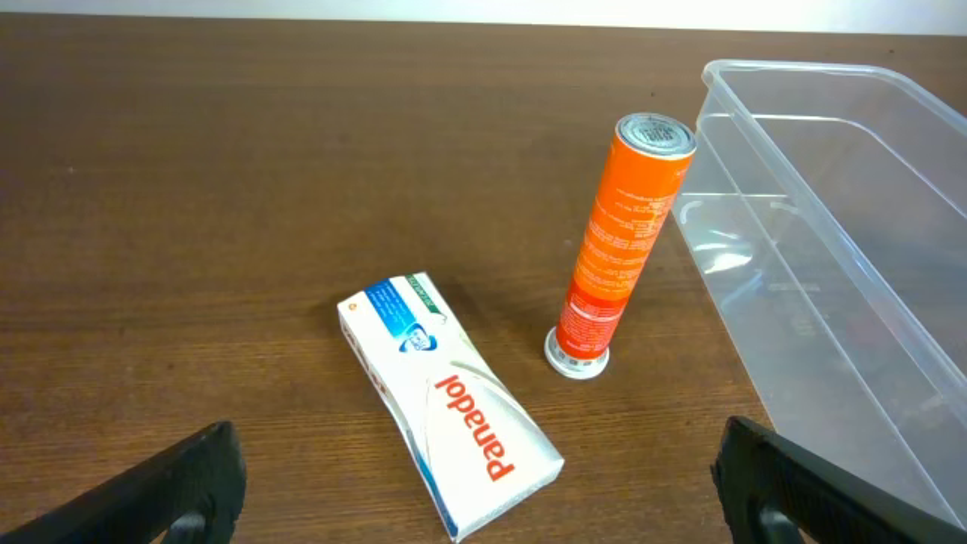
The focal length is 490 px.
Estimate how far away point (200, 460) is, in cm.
8.2
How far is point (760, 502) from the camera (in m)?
0.082
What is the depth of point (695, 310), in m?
0.296
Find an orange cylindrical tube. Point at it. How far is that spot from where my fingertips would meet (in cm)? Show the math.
Where the fingertips would meet: at (479, 447), depth ~ 9.5 cm
Orange cylindrical tube: at (653, 142), depth ~ 16.1 cm
Forward = object depth - fingertip depth = 16.1 - 9.5 = 6.6 cm
Right of the fingertips ~ 5.7 cm
Down from the fingertips ~ -7.7 cm
Total distance = sqrt(forward**2 + right**2 + down**2) = sqrt(6.6**2 + 5.7**2 + (-7.7)**2) = 11.6 cm
